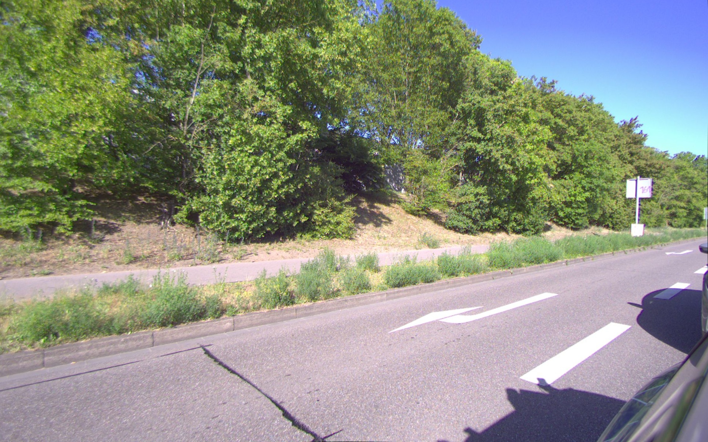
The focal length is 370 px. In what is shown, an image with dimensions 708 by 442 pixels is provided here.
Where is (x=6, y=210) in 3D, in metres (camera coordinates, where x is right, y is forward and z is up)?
(-7.54, 8.04, 0.13)

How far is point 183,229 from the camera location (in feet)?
33.9

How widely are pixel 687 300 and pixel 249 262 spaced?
9.29 metres

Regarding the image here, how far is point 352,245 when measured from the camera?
40.9ft

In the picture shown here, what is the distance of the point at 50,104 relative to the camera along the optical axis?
295 inches

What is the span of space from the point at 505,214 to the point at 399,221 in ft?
21.4

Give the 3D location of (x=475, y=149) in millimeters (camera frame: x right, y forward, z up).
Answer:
(6063, 17653, 3113)

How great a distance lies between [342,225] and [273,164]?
3847 mm

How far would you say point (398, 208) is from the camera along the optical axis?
730 inches

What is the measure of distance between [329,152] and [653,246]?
19.7 m

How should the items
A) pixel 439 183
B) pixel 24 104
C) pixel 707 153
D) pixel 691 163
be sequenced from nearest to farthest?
pixel 24 104, pixel 439 183, pixel 691 163, pixel 707 153

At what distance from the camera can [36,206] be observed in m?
8.22

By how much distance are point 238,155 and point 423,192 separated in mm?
10334

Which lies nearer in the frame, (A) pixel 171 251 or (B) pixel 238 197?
(A) pixel 171 251

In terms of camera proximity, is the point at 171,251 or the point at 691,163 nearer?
the point at 171,251

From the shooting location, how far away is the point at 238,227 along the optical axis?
10333 millimetres

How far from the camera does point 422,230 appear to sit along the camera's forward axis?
652 inches

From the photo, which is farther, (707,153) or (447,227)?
(707,153)

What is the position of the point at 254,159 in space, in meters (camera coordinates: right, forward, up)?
(-2.59, 10.07, 1.52)

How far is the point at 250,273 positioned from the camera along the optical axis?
7.97 metres

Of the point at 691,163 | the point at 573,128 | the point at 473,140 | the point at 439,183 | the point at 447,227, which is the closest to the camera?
the point at 473,140

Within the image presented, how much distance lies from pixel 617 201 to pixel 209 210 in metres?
36.2

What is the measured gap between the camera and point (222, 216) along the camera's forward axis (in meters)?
9.96
